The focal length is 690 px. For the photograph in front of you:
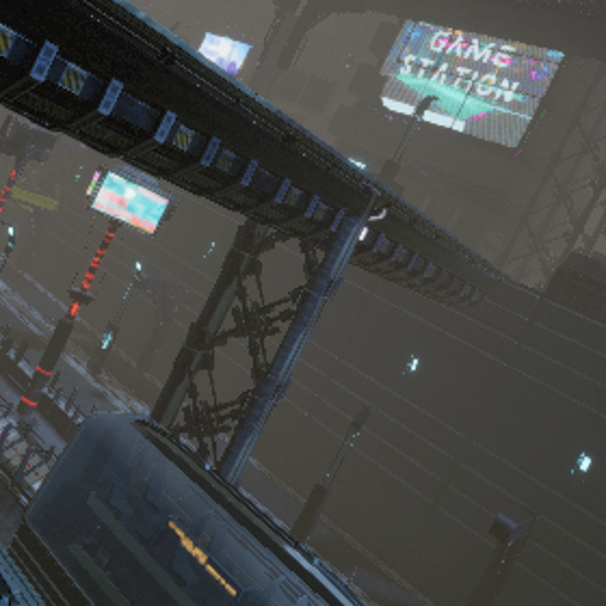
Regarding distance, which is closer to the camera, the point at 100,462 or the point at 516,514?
the point at 100,462

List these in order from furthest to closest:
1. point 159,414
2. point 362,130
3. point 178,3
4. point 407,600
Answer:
point 178,3, point 362,130, point 407,600, point 159,414

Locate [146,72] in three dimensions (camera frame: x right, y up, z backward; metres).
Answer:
(-2.36, 3.49, -9.85)

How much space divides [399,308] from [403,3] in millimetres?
16737

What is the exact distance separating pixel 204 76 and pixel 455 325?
1968cm

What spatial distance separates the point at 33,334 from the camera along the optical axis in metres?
32.2

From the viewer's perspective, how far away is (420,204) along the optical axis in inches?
1659

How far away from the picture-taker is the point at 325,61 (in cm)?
5142

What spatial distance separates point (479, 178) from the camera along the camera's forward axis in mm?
41183

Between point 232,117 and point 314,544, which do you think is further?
point 314,544

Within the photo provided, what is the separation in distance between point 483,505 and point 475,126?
21.7 metres

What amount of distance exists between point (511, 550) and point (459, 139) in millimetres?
24468

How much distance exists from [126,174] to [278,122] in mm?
10034

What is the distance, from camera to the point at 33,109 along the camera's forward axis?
376 inches

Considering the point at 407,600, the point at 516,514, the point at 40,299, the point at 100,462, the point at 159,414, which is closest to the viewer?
the point at 100,462

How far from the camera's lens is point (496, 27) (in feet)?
113

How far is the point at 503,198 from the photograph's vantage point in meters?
41.5

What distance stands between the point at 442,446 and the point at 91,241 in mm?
22329

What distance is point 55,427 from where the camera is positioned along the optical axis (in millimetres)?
24509

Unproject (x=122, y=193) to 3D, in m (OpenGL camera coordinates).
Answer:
(-6.02, 3.66, -22.08)

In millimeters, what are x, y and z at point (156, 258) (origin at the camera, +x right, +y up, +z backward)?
(-8032, 2506, -36944)

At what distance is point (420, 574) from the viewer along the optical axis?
29.4 metres

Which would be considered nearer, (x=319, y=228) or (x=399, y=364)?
(x=319, y=228)
